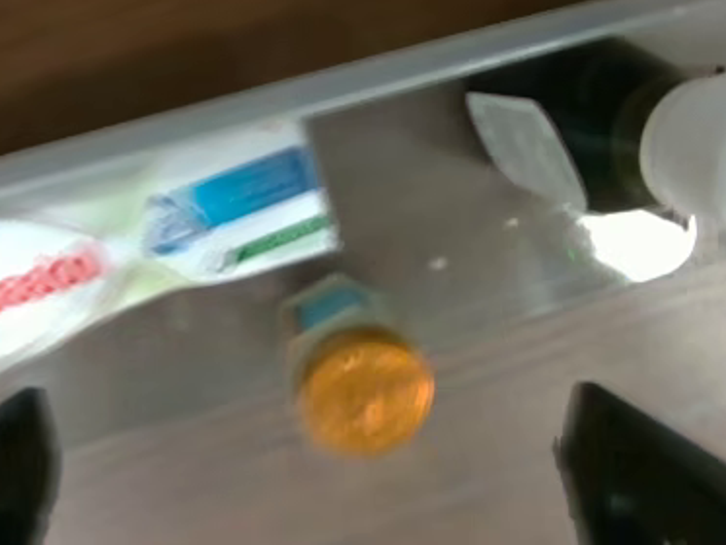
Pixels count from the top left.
Operator: Does the hand's line of travel pass the small jar at a distance of 40 millimetres or less? (Y/N)
Robot: N
Operator: how far do the fingers have to go forward to get to the small jar
Report lengths in mm. No need to be exact. Write numbers in words.
Robot: seventy-six millimetres
